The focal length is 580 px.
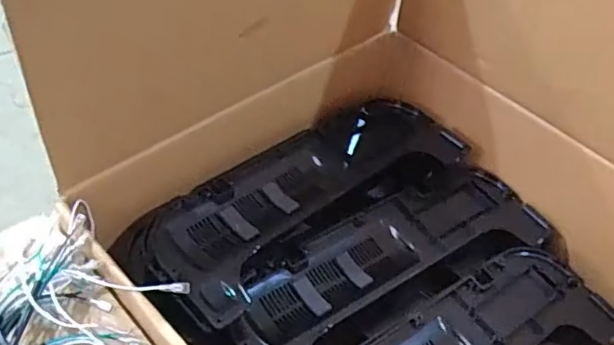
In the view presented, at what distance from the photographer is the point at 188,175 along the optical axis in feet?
2.502

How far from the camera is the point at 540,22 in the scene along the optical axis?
74.1 cm

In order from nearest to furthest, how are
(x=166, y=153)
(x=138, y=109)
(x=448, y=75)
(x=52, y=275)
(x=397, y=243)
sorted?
(x=52, y=275)
(x=138, y=109)
(x=166, y=153)
(x=397, y=243)
(x=448, y=75)

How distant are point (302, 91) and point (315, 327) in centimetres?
34.9

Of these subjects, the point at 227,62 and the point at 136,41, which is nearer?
the point at 136,41

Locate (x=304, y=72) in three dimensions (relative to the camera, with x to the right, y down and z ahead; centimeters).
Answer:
(-0.3, -14.3, 83.6)

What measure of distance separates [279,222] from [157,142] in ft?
0.596

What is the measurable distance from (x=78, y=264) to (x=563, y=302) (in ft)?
1.987

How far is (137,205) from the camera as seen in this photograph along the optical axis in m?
0.722

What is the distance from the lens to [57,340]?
0.552m

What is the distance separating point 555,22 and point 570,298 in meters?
0.365

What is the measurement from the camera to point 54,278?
1.861ft

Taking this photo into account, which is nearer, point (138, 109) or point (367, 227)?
point (138, 109)

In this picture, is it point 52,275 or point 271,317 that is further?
point 271,317

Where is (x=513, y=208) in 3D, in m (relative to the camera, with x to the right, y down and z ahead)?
(0.307, 0.054, 0.866)

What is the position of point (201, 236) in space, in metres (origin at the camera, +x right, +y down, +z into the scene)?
(-0.127, 0.077, 0.704)

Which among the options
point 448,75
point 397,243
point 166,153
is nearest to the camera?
point 166,153

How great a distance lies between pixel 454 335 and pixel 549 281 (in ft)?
0.590

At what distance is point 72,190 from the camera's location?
2.065 feet

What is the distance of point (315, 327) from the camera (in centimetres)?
67.7

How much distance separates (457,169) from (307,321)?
354 mm

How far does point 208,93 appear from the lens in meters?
0.709

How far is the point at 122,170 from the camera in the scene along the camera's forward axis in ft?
2.190
